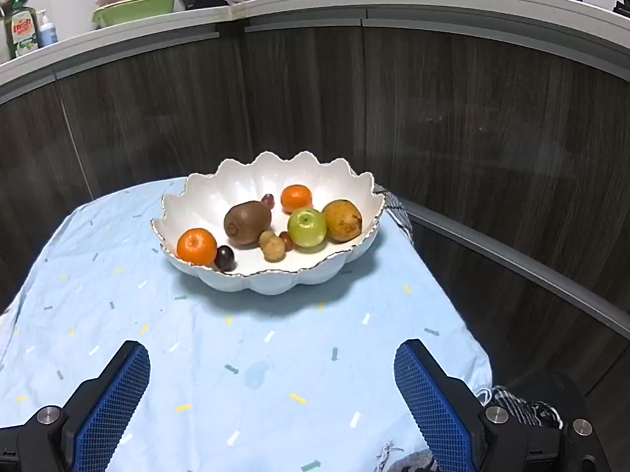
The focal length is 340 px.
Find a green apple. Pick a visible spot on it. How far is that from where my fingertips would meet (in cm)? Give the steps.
Where the fingertips would meet: pixel (274, 342), depth ≈ 12.9 cm
Green apple: pixel (308, 227), depth ≈ 40.0 cm
Forward = object depth − fingertip depth = 40.0 − 12.9 = 27.1 cm
Right of the fingertips ≈ 4.2 cm
Down from the fingertips ≈ -6.0 cm
Distance = √(forward² + right² + down²) = √(27.1² + 4.2² + (-6.0)²) = 28.1 cm
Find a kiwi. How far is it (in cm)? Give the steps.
Position in the image: (246, 220)
Edges: (230, 239), (264, 204)
Apparent size = √((264 − 230)² + (239 − 204)²) = 49 px
True size ≈ 6.0 cm
Distance = focal length × true size ÷ apparent size = 340 × 6.0 ÷ 49 = 41.6 cm
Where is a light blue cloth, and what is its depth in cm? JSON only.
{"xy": [258, 430], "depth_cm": 24.7}
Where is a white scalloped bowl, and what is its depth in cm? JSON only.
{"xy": [206, 200], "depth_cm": 50.1}
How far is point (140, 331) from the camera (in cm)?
35.1
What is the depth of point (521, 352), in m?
0.496
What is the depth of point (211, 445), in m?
0.239
